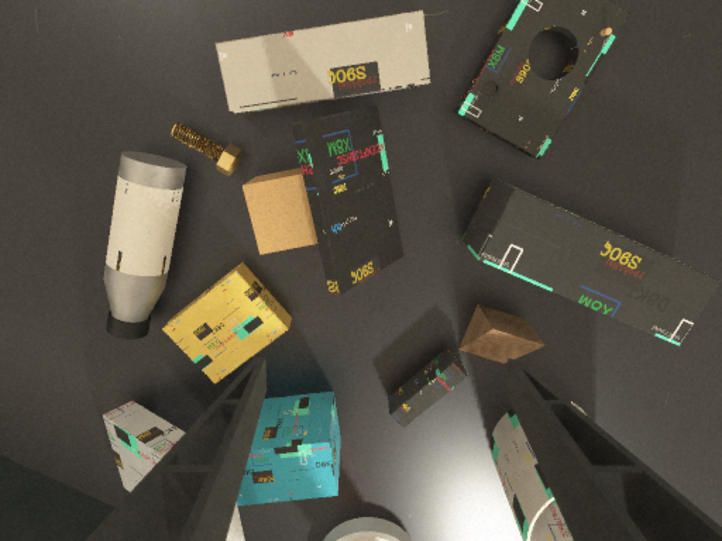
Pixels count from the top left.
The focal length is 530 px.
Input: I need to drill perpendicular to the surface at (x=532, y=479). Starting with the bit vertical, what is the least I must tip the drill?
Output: approx. 90°
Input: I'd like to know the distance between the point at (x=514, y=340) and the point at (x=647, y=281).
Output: approx. 3.8 inches
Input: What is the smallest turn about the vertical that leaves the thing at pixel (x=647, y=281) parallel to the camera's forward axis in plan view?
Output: approx. 65°
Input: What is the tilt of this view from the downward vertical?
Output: approx. 17°
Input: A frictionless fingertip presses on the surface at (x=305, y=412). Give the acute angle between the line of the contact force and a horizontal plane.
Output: approx. 0°
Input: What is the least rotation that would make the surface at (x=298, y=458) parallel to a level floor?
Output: approx. 0°
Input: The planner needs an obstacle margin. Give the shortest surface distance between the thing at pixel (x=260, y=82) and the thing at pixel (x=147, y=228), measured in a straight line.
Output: approx. 2.0 inches
